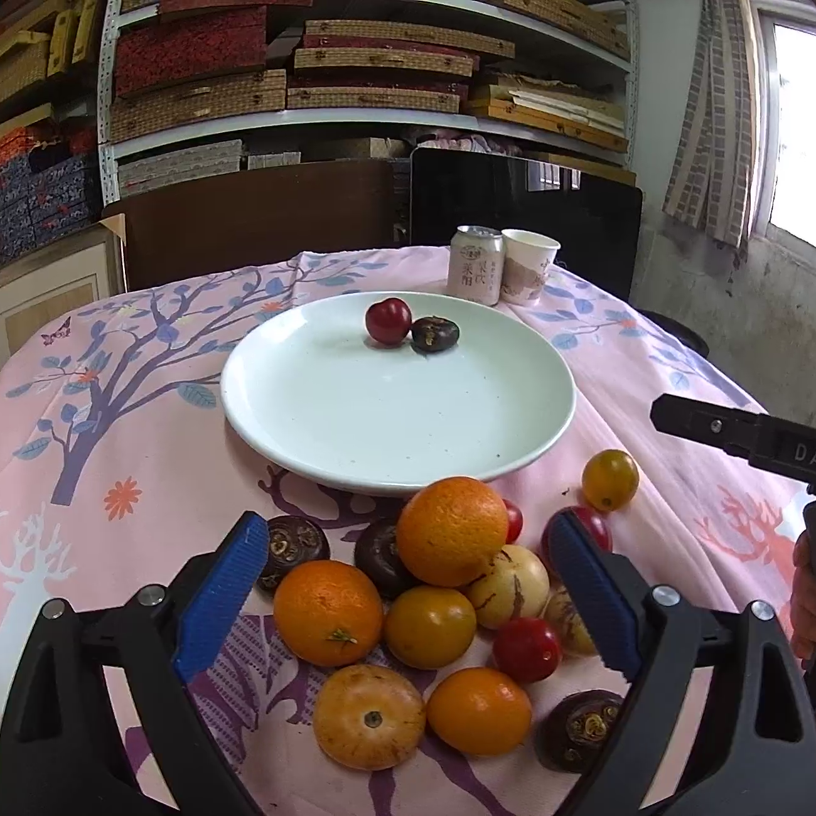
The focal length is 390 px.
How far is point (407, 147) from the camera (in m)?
1.09
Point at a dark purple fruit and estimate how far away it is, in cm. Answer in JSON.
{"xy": [434, 333], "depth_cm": 32.5}
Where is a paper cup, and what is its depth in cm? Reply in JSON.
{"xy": [528, 267], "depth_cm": 41.9}
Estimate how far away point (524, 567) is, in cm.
15.3
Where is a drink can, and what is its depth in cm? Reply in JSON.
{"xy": [477, 265], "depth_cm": 40.9}
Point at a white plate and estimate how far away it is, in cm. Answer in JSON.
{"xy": [314, 402], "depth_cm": 27.4}
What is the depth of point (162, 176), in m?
0.81
